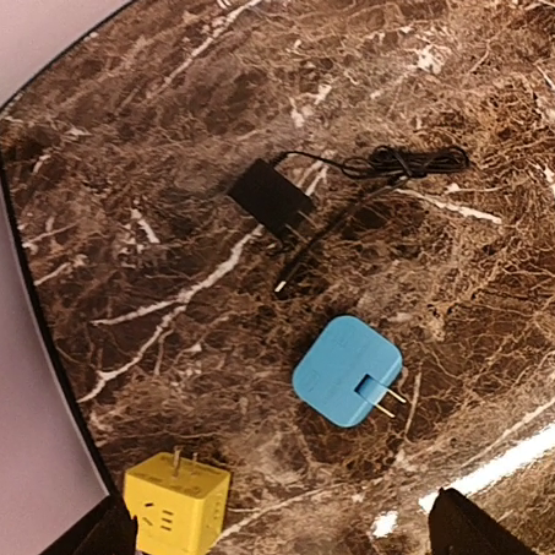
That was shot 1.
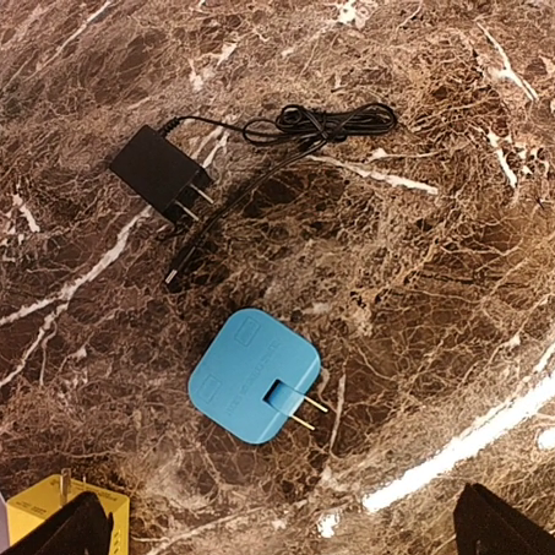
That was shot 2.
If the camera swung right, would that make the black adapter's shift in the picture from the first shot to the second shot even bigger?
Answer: Yes.
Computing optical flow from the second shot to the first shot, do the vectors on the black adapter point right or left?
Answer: Right.
